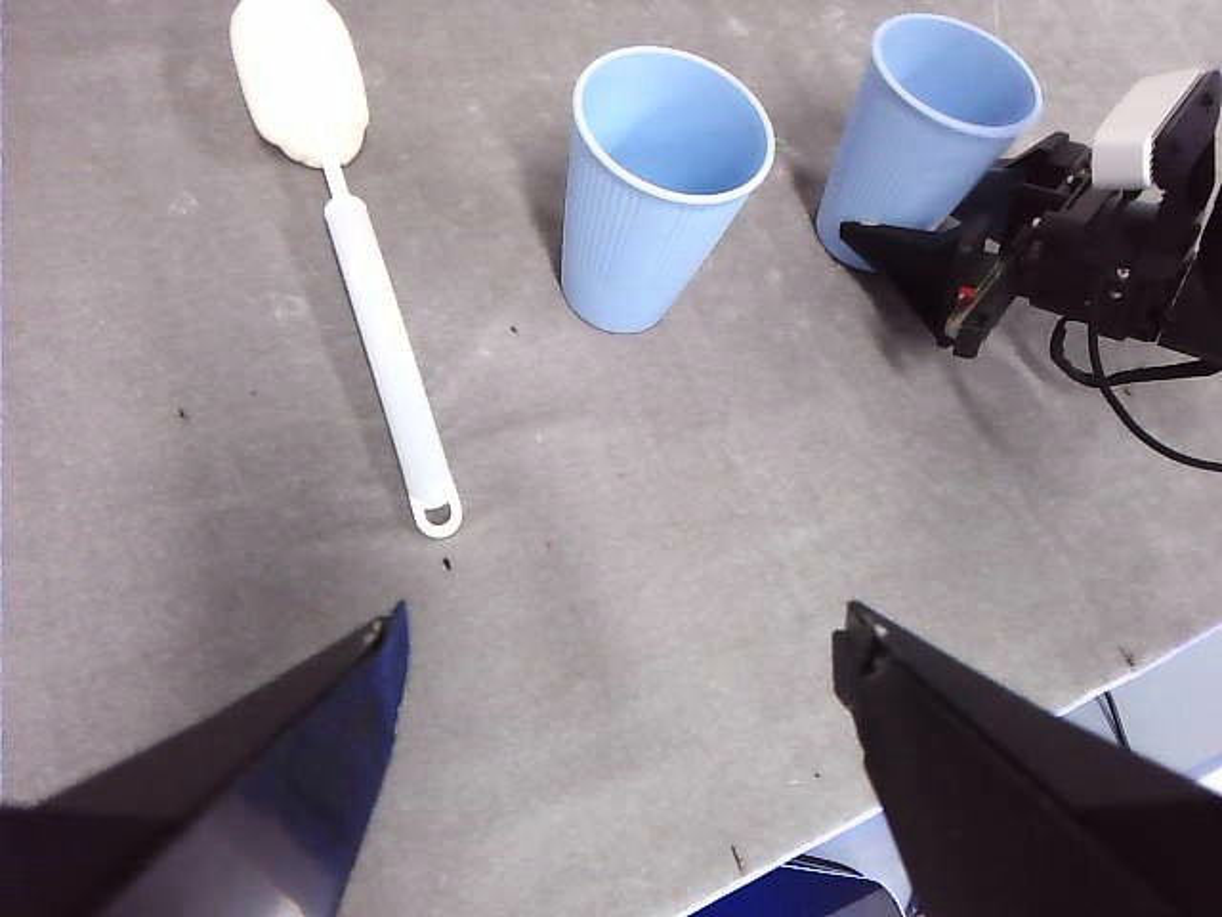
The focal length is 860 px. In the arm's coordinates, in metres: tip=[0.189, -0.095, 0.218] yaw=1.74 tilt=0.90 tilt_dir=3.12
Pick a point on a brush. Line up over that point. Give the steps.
Brush: pixel (365, 289)
Where the gripper would land: (492, 823)
Gap right in the image ~ -0.073 m
Gap up in the image ~ 0.210 m
Image right, in the arm's axes = (cos(yaw), sin(yaw)) = (cos(1.74), sin(1.74)) = (-0.168, 0.986)
Image up, in the arm's axes = (-sin(yaw), cos(yaw)) = (-0.986, -0.168)
Move = gap right * image right + gap up * image up = -0.073 * (-0.168, 0.986) + 0.210 * (-0.986, -0.168) = (-0.195, -0.107) m
Goal = tip + move = (0.189, -0.095) + (-0.195, -0.107) = (-0.006, -0.202) m
Distance to move = sqrt((-0.195)**2 + (-0.107)**2) = 0.222 m
Lined up before the move (within 0.02 m)? 0.222 >= 0.02, so no
